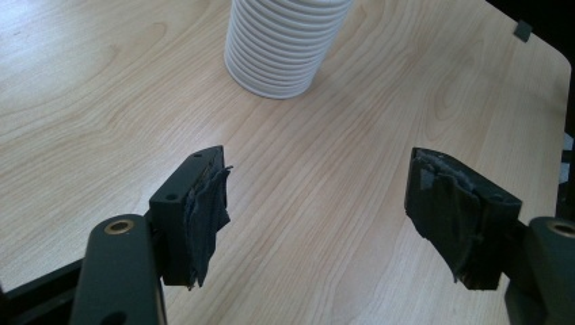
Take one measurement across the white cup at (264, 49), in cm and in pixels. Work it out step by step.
Real size ~ 7.2 cm
Endpoints: (225, 49), (327, 49)
Apparent size = 327 - 225 = 102 px
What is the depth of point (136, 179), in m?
0.167
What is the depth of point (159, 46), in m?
0.215
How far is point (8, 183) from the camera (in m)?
0.148
